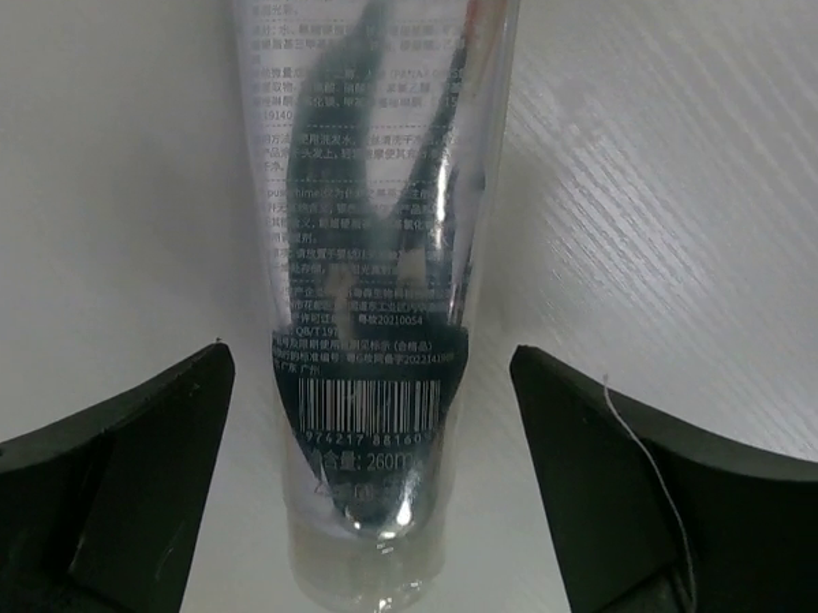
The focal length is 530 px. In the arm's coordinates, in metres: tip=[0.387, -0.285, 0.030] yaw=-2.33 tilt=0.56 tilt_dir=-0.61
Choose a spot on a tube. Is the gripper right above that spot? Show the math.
Tube: at (376, 59)
Where the gripper would land: (376, 359)
Offset right in the picture ≈ 0.001 m
Offset up in the picture ≈ 0.076 m
Picture right, in the arm's axes = (cos(yaw), sin(yaw)) = (cos(-2.33), sin(-2.33)) = (-0.688, -0.725)
Picture up, in the arm's axes = (-sin(yaw), cos(yaw)) = (0.725, -0.688)
Move = offset right × picture right + offset up × picture up = 0.001 × (-0.688, -0.725) + 0.076 × (0.725, -0.688) = (0.054, -0.053) m
Target = tip + move = (0.387, -0.285) + (0.054, -0.053) = (0.441, -0.338) m
Distance to move = √(0.054² + (-0.053)²) = 0.076 m
Lined up (within 0.02 m)? 0.076 ≥ 0.02, so no
